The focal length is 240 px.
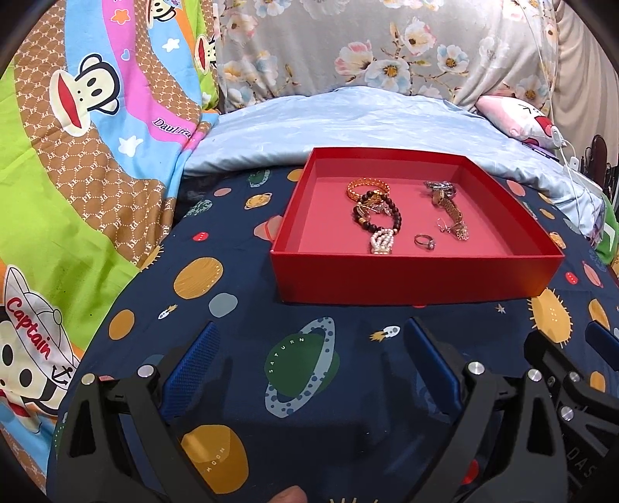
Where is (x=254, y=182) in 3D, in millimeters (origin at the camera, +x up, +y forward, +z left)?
(111, 366, 89)

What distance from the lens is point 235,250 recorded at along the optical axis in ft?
0.771

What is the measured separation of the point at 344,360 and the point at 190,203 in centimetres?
49.1

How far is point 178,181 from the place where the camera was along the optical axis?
365 millimetres

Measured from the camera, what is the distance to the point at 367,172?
0.335 meters

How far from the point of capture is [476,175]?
26.2 cm

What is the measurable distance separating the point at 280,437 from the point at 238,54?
127.3 centimetres

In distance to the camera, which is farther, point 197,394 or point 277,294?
point 277,294

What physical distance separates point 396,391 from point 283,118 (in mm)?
693

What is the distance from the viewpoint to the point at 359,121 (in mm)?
519

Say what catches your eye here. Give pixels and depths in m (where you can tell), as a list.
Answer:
- metal chain watch [445, 203]
- gold bead bracelet [369, 182]
- ring [424, 242]
- colourful monkey-print blanket [77, 155]
- red box [410, 277]: 0.142 m
- light blue quilt [348, 124]: 0.503 m

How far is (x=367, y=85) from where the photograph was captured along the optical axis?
0.897m

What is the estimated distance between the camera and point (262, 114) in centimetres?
71.5

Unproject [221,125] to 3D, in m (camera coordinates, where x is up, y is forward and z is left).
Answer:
(0.398, 0.642, 0.277)

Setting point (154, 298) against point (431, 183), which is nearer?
point (154, 298)

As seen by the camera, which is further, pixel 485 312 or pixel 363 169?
pixel 363 169

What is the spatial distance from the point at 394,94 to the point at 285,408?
3.856 ft

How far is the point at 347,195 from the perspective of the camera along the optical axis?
0.979 feet
